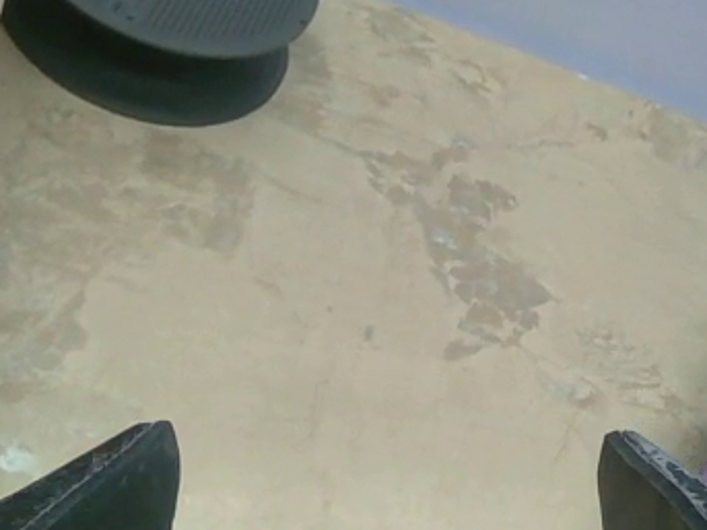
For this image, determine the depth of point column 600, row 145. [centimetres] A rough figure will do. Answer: 78 centimetres.
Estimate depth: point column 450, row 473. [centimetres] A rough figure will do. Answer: 53 centimetres.
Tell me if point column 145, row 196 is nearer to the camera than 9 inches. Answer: No.
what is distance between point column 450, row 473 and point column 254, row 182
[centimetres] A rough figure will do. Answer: 23 centimetres.
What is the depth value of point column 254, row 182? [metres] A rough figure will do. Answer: 0.59 metres.
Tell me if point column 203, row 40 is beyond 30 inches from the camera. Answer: No.
